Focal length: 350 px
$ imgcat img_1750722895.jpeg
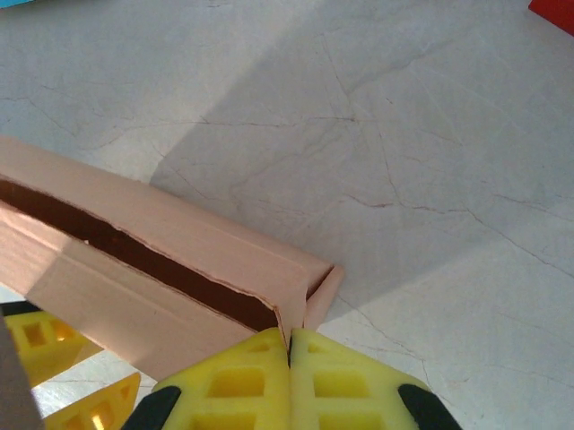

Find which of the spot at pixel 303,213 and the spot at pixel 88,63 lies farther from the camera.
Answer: the spot at pixel 88,63
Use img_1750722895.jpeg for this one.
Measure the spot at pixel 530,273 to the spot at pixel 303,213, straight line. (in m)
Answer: 0.125 m
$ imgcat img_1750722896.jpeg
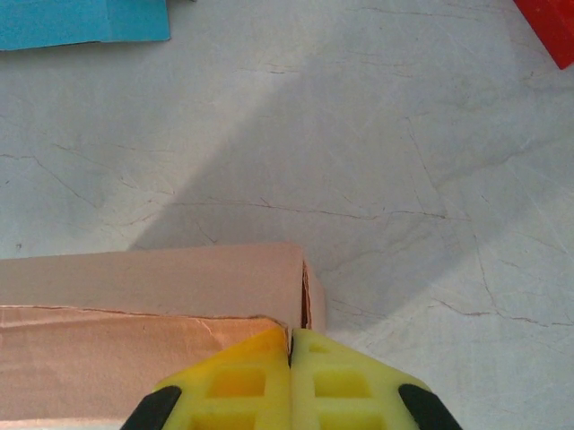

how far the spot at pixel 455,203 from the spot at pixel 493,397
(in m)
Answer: 0.102 m
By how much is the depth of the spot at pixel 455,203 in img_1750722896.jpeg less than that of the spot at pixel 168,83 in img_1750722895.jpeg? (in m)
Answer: 0.057 m
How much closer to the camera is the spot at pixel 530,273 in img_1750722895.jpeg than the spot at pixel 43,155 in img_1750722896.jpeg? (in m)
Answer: 0.053 m
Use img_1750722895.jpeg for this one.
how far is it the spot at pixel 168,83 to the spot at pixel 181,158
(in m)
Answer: 0.055 m
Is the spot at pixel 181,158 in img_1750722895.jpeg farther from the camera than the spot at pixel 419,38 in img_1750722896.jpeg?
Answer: yes
